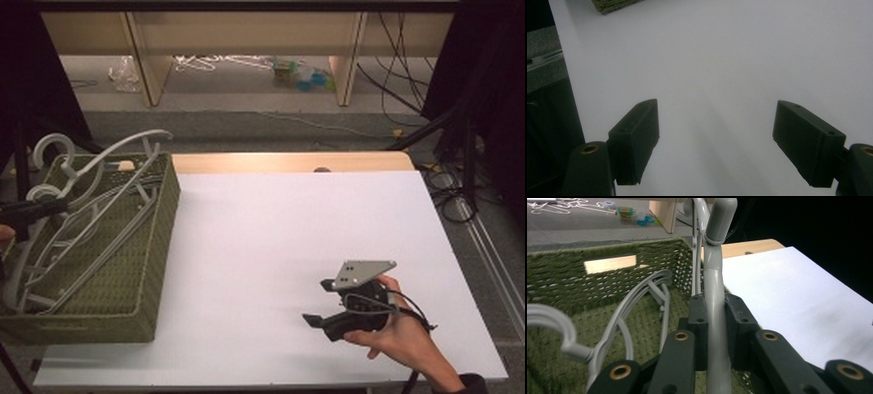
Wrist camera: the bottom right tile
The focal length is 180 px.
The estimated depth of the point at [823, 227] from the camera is 1.085m.
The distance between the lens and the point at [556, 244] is 1.353m.
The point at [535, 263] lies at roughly 0.232m from the camera.
